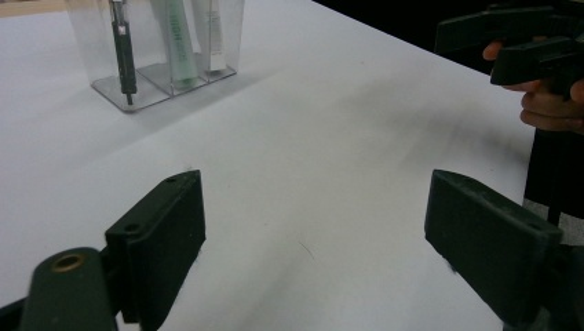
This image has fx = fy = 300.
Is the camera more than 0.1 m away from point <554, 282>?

no

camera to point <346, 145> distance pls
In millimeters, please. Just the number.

267

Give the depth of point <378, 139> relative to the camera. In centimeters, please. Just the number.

28.3

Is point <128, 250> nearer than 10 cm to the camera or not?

yes

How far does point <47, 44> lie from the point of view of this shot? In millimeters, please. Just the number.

286

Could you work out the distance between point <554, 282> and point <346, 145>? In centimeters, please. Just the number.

21.1

